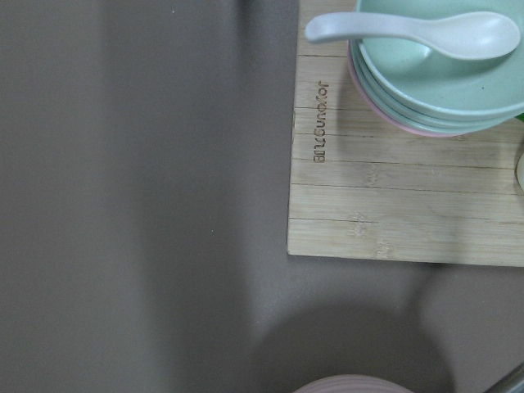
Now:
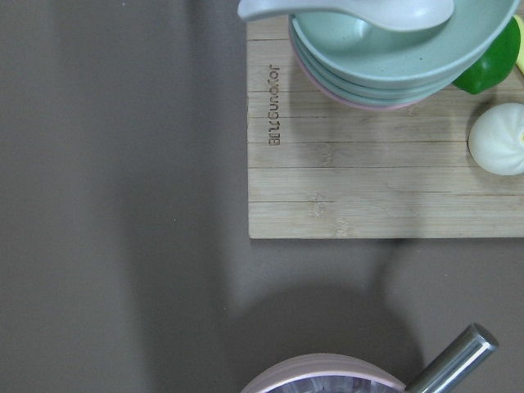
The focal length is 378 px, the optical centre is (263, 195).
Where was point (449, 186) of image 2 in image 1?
[494, 213]
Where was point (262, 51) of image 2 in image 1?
[312, 67]
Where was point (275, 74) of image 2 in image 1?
[324, 91]
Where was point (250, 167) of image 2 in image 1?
[293, 183]
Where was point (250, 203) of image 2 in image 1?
[291, 219]
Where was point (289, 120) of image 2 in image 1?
[335, 138]
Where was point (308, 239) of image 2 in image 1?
[346, 258]
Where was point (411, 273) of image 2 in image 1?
[448, 298]
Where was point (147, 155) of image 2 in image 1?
[189, 165]
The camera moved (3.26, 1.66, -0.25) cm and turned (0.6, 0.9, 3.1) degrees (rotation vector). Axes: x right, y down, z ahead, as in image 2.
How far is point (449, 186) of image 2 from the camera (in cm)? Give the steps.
Match in image 1: (494, 213)
Lens distortion: small
Without the rotation = (494, 213) rotated by (-0.6, -0.9, -3.1) degrees = (487, 205)
Disparity in x = 487 − 449 = 38 px
Pixels from centre = 487 − 263 = 224 px
Depth = (focal length × move right − pixels from centre × move ahead) / disparity = (378 × 3.26 − 224 × (-0.25)) / 38 = (1232.28 − (-56)) / 38 = 1288.28 / 38 = 33.9 cm
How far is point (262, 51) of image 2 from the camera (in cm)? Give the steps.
Match in image 1: (312, 67)
Lens distortion: small
Without the rotation = (312, 67) rotated by (-0.6, -0.9, -3.1) degrees = (299, 69)
Disparity in x = 299 − 262 = 37 px
Pixels from centre = 299 − 263 = 36 px
Depth = (focal length × move right − pixels from centre × move ahead) / disparity = (378 × 3.26 − 36 × (-0.25)) / 37 = (1232.28 − (-9)) / 37 = 1241.28 / 37 = 33.5 cm
